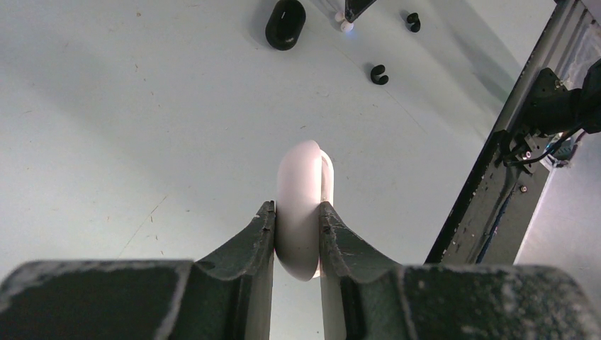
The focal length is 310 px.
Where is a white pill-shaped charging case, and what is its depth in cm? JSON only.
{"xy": [305, 171], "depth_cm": 13.6}
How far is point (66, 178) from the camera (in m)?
0.279
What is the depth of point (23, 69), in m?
0.277
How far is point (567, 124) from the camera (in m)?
0.460
